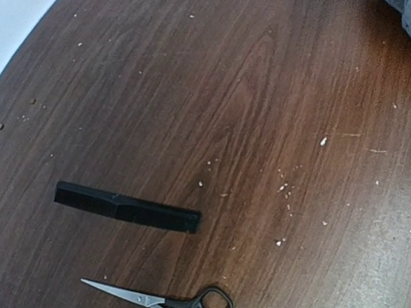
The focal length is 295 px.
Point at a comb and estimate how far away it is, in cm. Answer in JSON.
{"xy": [128, 208], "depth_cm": 29.1}
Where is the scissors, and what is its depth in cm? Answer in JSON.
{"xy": [166, 303], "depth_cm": 24.6}
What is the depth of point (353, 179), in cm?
22.8
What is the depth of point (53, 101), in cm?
38.0
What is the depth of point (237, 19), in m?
0.324
